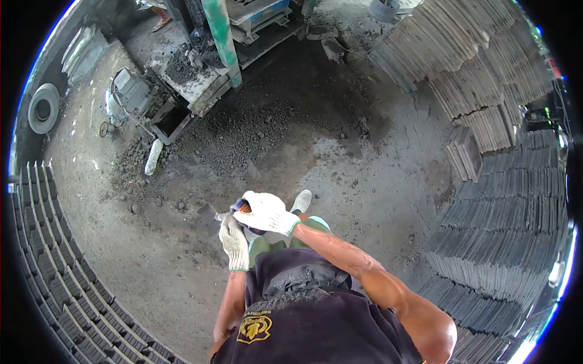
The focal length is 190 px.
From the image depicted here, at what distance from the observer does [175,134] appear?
3.533 ft

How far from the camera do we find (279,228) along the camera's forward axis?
1.343ft

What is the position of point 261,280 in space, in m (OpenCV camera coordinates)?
(-0.095, 0.267, 0.470)

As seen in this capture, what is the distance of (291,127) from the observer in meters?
1.288

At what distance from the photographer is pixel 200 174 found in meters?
1.188

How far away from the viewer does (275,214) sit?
41.2cm

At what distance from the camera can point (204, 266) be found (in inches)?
47.69

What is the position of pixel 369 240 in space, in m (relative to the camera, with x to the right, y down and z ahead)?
(0.574, 0.428, 1.324)

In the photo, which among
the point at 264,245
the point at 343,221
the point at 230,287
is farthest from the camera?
the point at 343,221

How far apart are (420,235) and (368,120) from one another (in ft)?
3.648

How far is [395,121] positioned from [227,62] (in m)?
1.302

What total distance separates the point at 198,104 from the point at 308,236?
3.147 feet

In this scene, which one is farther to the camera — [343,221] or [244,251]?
[343,221]

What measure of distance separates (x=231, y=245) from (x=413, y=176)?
1.482m

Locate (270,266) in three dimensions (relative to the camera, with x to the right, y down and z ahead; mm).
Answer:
(-73, 243, 515)

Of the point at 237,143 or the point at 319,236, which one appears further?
the point at 237,143

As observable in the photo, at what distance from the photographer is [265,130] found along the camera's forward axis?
1.255m

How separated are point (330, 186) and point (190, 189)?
101.0 cm

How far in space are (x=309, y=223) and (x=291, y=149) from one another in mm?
654

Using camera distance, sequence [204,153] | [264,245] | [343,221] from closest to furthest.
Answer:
1. [264,245]
2. [204,153]
3. [343,221]

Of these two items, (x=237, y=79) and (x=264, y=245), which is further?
(x=237, y=79)

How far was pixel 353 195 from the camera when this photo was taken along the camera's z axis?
4.407ft

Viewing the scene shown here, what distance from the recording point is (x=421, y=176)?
52.25 inches
